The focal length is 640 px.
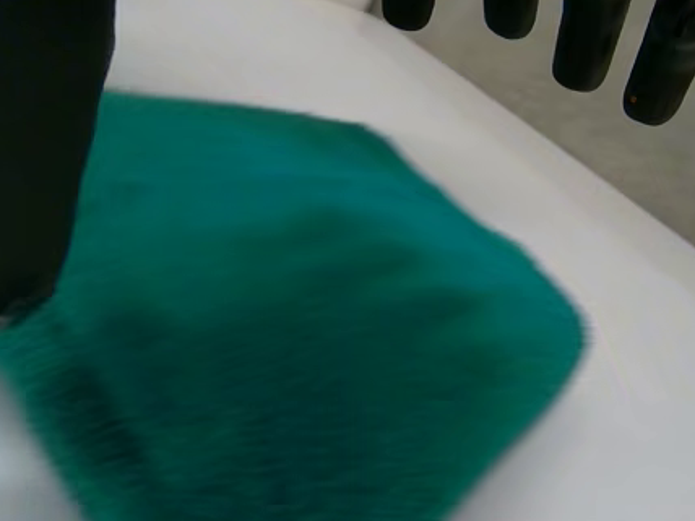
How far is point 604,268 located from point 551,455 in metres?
0.24

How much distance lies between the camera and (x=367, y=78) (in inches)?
23.53

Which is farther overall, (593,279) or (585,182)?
(585,182)

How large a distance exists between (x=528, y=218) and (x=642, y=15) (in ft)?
1.19

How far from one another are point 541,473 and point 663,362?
16.7cm

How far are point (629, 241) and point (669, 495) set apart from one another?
12.98 inches

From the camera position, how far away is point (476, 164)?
0.52 metres

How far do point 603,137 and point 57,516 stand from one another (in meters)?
0.70

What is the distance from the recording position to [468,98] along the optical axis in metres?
0.74

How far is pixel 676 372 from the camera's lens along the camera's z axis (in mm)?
357

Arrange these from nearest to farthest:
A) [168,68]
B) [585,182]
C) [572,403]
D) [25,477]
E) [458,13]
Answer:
[25,477], [572,403], [168,68], [585,182], [458,13]

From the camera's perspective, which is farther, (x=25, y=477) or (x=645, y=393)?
(x=645, y=393)

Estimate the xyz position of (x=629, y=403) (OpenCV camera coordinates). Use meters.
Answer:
(0.138, 0.070, 0.305)

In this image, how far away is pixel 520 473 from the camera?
231 mm

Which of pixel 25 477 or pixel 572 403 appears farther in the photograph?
pixel 572 403

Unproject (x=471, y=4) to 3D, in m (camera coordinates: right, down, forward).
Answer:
(0.163, -0.335, 0.829)

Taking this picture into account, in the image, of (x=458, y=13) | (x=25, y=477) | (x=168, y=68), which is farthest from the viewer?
(x=458, y=13)

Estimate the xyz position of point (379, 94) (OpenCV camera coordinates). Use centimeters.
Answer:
(2.9, -14.7, 57.0)

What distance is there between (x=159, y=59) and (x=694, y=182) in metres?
0.54

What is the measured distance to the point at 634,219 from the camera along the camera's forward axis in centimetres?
62.2

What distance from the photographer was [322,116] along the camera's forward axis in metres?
0.45

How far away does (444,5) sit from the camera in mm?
862

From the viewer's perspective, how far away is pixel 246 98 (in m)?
0.42
